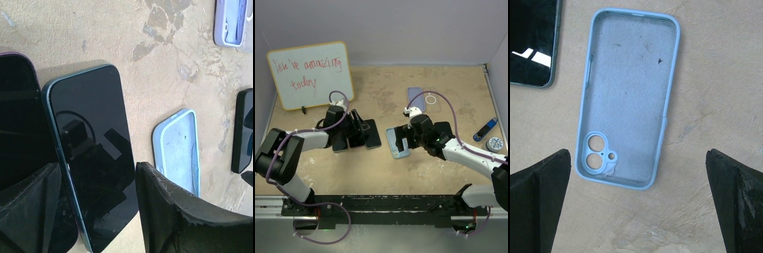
**What's the camera's distance to the black slab near (x=245, y=129) in inches?**
Approx. 16.0 in

**Is it pixel (x=41, y=34) or the teal-edged phone near (x=94, y=153) that's closer to the camera?**
Pixel (x=41, y=34)

**pixel (x=87, y=53) further from lens than pixel (x=17, y=137)
Answer yes or no.**
Yes

**From the camera's point of view, is pixel (x=49, y=134) more than 10 in away? Answer yes or no.**
No

**How far does pixel (x=193, y=78) lie from the point of view of this shot in inches?**
Approx. 11.0 in

**At what distance from the camera does pixel (x=208, y=80) appear in inches?**
Approx. 12.1 in

**the depth at pixel (x=216, y=75) in inches?**
Approx. 12.7 in

**The black slab near (x=245, y=129) and the teal-edged phone near (x=94, y=153): distance in inches?**
Approx. 12.9 in

